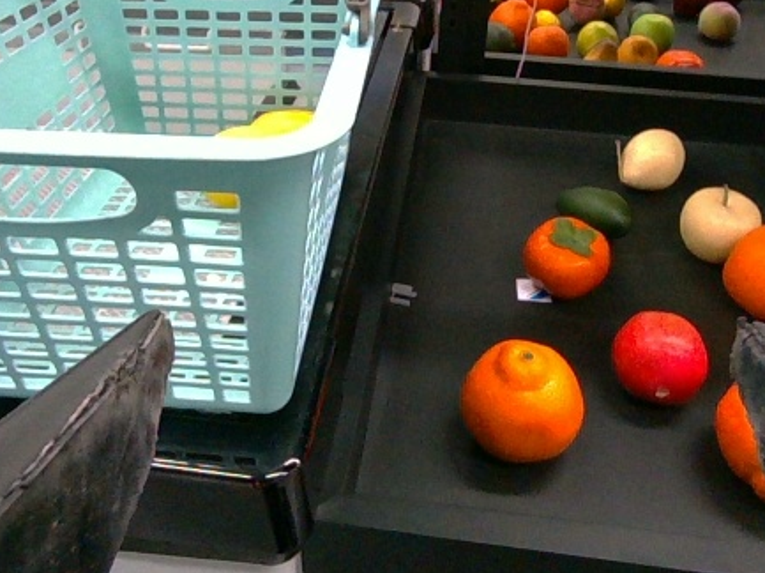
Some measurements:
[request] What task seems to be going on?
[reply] Sorting or picking up fruit
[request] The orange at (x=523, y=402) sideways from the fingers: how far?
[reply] Right: 9.0 cm.
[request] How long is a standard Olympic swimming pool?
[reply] A standard Olympic swimming pool is 50 metres long.
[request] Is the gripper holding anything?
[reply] No, its fingers are apart and nothing appears to be held between them.
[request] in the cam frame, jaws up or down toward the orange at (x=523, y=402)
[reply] Down.
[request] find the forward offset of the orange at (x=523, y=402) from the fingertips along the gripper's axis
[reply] 29.2 cm.
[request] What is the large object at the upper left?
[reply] It is a light turquoise plastic basket with holes in its sides.
